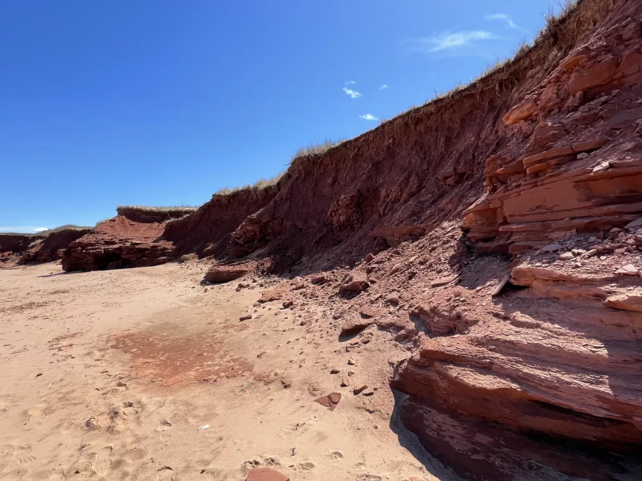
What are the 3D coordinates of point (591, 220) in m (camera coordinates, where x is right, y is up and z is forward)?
(2.60, 0.19, 3.58)

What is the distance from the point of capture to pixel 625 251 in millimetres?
3071

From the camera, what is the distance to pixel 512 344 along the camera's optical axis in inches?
122

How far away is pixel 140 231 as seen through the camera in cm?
2407

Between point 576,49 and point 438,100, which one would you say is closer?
point 576,49

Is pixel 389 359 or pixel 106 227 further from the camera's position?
pixel 106 227

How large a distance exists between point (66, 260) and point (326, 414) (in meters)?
21.5

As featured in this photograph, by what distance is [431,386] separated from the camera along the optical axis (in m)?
3.48

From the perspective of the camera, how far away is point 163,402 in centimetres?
411

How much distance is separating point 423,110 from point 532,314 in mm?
8751

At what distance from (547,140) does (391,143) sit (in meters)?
7.49

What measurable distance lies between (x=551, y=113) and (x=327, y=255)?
6.80m

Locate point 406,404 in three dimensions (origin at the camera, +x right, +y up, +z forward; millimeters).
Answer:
(839, -1617, 3577)

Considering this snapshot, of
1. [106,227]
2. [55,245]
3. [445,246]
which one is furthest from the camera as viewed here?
[55,245]

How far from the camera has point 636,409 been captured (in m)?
2.34

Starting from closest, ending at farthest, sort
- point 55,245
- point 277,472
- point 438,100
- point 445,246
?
point 277,472, point 445,246, point 438,100, point 55,245

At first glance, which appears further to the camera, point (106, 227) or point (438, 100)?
point (106, 227)

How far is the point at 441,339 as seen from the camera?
3.68 metres

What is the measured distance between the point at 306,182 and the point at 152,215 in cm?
1631

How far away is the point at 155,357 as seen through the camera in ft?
18.4

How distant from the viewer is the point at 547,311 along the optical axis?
3.17m

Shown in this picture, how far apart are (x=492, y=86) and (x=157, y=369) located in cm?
956

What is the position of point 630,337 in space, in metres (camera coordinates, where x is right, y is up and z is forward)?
(2.16, -0.68, 2.61)
